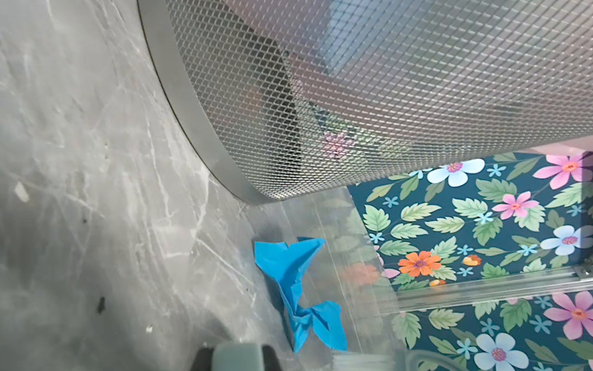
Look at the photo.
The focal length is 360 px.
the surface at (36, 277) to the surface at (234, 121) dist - 119 mm
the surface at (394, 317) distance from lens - 797 mm
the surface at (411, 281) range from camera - 911 mm
